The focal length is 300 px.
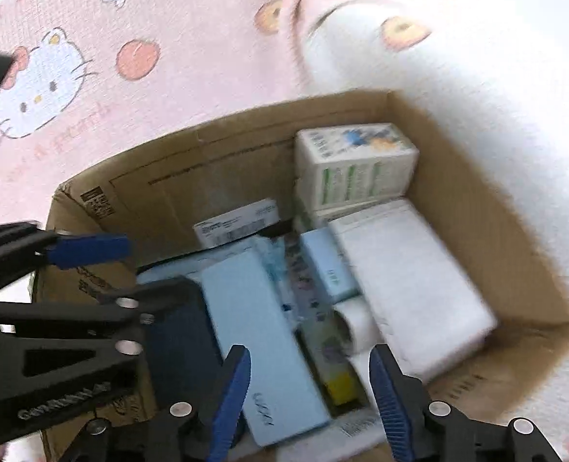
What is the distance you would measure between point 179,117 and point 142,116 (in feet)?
0.18

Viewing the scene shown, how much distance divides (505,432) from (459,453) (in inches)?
0.90

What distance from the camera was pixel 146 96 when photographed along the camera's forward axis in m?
0.36

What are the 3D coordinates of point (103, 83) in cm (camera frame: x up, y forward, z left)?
(21.3, 32.0, 25.0)

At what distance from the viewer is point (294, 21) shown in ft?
1.26

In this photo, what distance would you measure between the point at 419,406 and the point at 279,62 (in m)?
0.47

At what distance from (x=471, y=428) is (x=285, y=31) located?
497 millimetres

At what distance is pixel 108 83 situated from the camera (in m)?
0.32

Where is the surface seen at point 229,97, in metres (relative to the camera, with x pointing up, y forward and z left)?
(0.205, 0.418, 0.085)

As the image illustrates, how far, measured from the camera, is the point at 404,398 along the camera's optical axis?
7.4cm

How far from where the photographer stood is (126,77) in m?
0.33

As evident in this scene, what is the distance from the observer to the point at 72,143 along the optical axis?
13.35 inches

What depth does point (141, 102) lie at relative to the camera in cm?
36.4

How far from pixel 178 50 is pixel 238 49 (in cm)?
8.7

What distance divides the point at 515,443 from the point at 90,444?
4.33 inches

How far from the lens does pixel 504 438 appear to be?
49mm

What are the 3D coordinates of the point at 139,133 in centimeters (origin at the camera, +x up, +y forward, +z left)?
(14.8, 38.5, 21.1)

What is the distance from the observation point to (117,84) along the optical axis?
1.091ft
